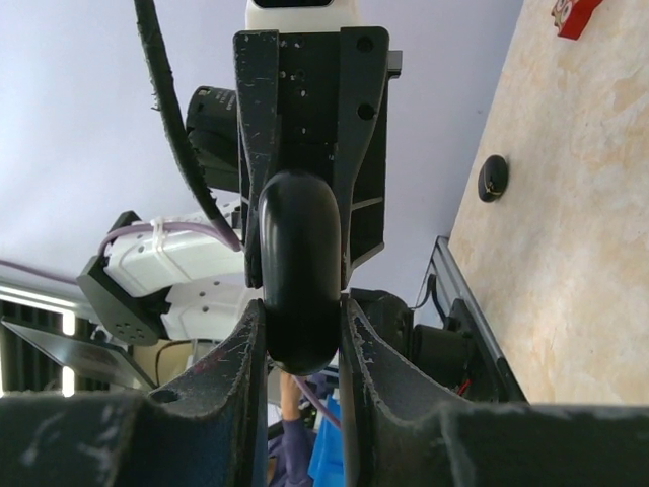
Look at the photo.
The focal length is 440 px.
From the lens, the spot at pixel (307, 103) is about 20.8 cm away.
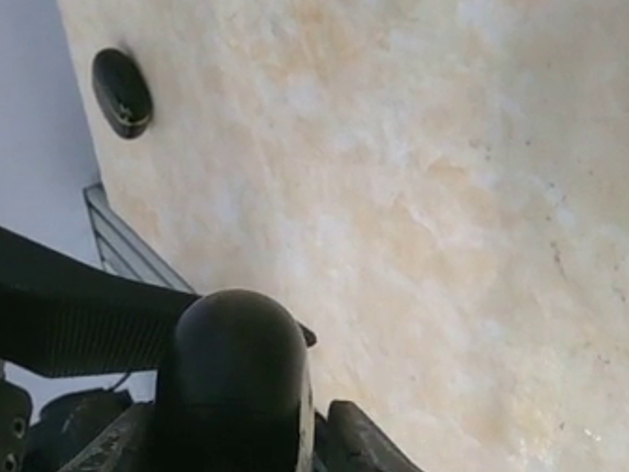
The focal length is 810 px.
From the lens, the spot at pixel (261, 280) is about 44.5 cm away.
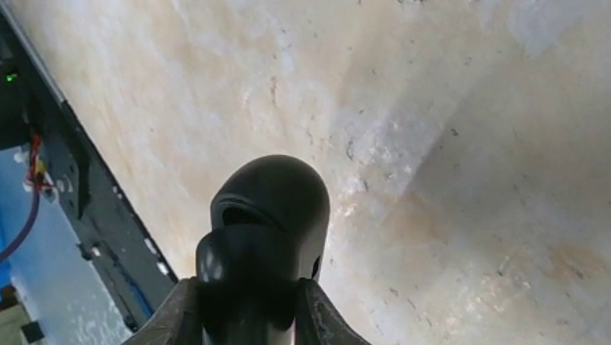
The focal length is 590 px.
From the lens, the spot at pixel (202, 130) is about 25.3 cm away.
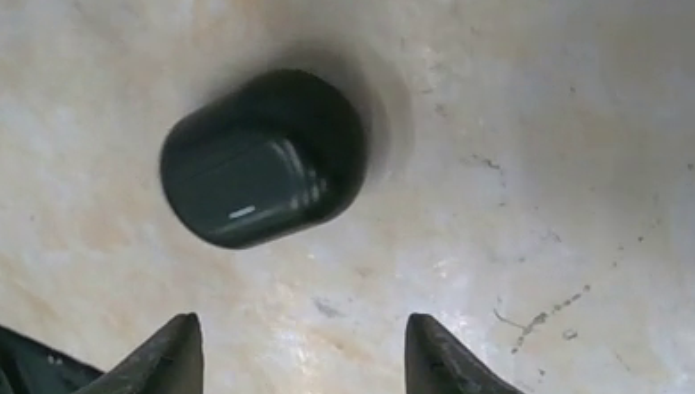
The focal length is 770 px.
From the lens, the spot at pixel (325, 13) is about 17.9 cm away.
